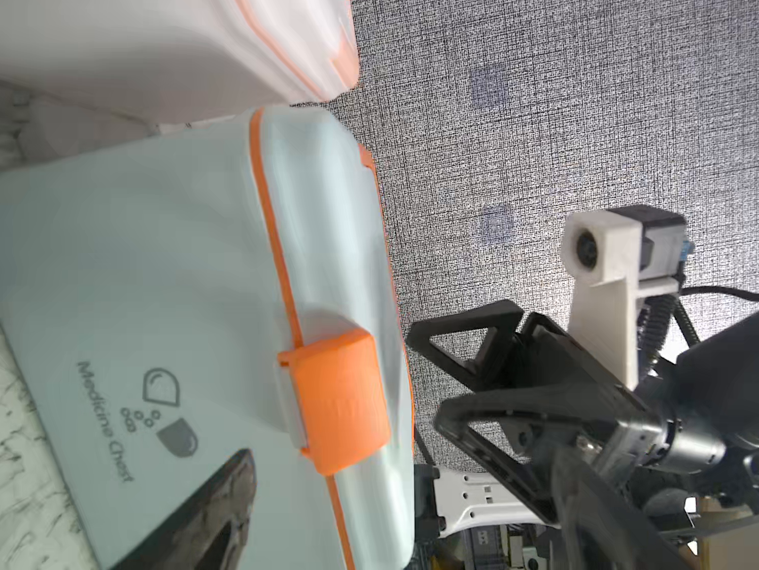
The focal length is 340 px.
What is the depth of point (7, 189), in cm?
13.1
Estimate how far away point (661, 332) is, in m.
0.18
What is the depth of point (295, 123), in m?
0.12
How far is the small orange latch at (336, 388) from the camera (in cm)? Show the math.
Physical span ~ 4.5 cm
Edges: (323, 340), (358, 462)
Span in the image = sqrt((358 - 323)**2 + (462 - 340)**2) = 127 px
Depth = focal length * physical span / span in the image = 340 * 4.5 / 127 = 12.0 cm
